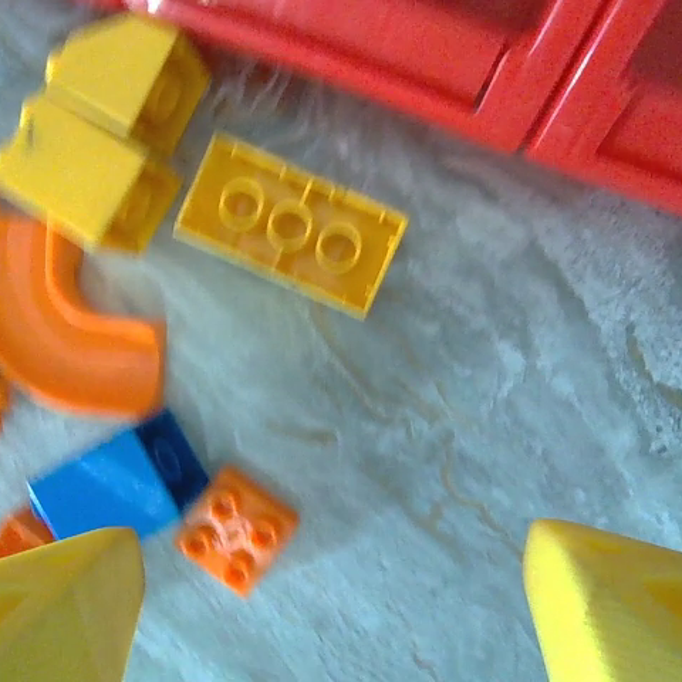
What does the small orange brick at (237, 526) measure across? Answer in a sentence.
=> Side to side, the width of the small orange brick at (237, 526) is about 3.1 cm.
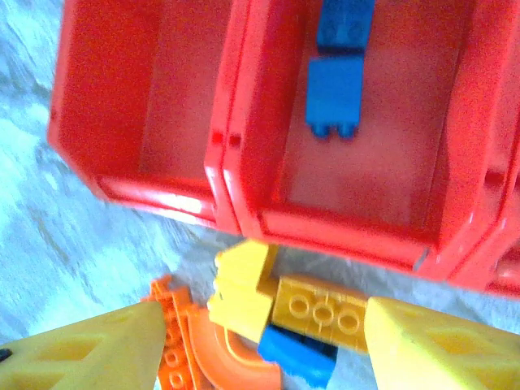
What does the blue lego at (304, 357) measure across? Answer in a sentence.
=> Side to side, the width of the blue lego at (304, 357) is about 2.4 cm.
